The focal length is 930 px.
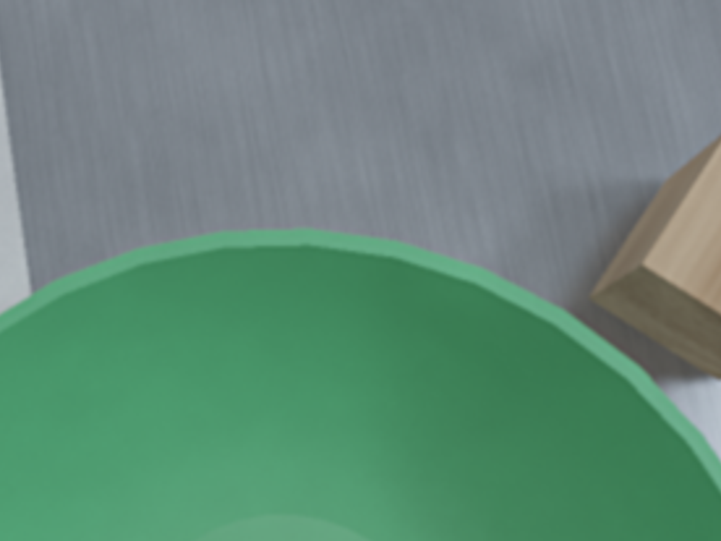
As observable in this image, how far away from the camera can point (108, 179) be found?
0.233 m

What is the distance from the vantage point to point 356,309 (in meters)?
0.187

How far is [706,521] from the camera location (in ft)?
0.563

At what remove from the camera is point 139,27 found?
24.2 cm

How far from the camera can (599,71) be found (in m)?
0.247

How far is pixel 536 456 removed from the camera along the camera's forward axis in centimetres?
19.5

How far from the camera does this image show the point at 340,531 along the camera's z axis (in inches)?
8.40
